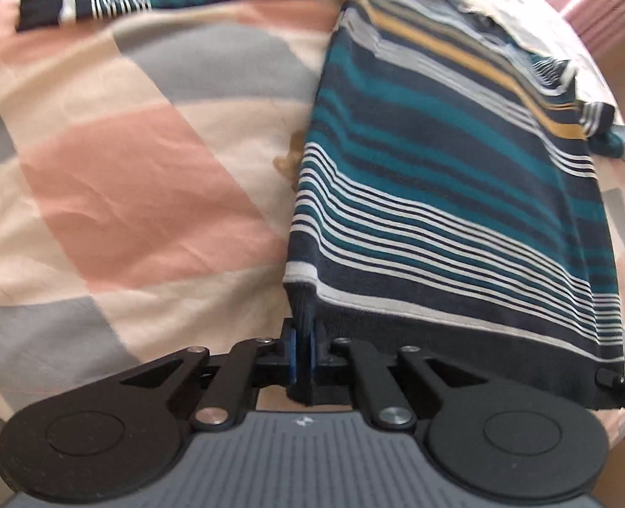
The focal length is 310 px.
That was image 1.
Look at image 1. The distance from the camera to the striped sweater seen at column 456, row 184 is 0.208 m.
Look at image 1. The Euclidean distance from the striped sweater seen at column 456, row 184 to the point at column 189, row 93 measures 0.194 m.
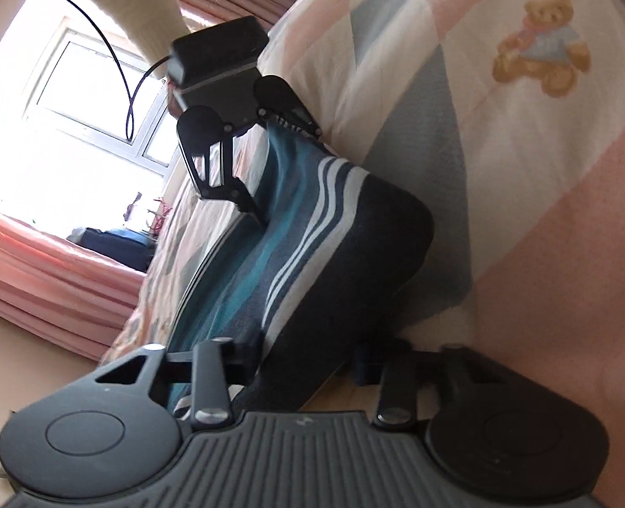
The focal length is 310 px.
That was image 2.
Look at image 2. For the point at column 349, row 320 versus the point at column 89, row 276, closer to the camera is the point at column 349, row 320.
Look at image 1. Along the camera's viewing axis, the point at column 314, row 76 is 0.202 m out.
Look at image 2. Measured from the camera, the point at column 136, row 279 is 1.632 m away.
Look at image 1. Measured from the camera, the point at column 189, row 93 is 0.170 m away.
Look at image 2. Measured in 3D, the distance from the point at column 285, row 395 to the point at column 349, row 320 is 0.039 m.
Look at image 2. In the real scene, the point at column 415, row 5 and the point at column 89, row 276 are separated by 1.943 m, point to point.
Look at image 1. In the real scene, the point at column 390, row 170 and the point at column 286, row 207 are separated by 0.072 m, point to point.
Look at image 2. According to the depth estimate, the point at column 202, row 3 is 1.306 m from the camera.
